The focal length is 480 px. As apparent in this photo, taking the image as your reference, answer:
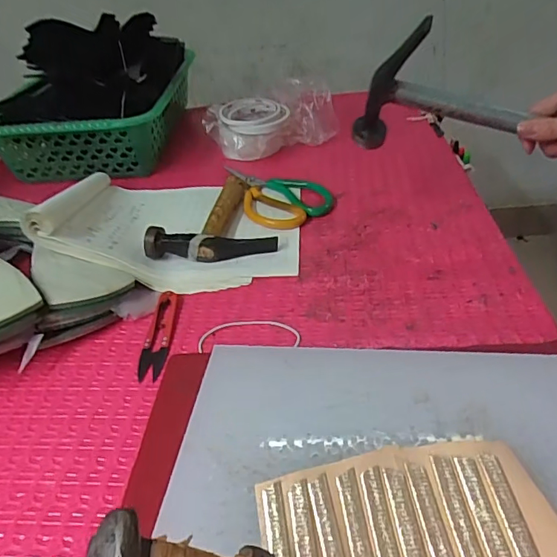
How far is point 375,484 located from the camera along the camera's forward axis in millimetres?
247

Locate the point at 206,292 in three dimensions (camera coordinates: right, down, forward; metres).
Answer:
(-0.072, 0.014, 0.478)

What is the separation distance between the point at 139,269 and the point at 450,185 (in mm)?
384

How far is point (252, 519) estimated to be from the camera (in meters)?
0.253

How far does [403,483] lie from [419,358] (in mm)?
101

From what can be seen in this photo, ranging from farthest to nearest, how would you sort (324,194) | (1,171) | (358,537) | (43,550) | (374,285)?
(1,171) > (324,194) > (374,285) > (43,550) > (358,537)

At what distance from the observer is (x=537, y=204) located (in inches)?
65.17

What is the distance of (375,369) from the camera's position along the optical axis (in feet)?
1.070

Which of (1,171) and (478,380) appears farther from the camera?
(1,171)

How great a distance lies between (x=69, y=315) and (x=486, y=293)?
0.370 metres

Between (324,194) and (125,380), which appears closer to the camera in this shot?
(125,380)

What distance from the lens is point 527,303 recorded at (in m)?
0.414

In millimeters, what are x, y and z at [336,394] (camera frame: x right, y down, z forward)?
(38, 76, 314)

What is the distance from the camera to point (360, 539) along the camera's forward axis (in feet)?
0.754

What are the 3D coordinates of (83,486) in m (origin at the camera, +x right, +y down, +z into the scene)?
(-0.132, 0.140, 0.323)

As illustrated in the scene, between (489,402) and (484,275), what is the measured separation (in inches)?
7.24

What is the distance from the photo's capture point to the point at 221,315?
45.0cm

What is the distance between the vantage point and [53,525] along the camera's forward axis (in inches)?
11.93

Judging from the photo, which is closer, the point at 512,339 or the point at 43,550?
the point at 43,550

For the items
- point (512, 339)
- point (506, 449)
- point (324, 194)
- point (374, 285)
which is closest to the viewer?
point (506, 449)

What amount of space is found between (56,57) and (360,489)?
2.197ft

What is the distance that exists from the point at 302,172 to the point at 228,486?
22.08 inches

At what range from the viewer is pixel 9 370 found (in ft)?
1.365
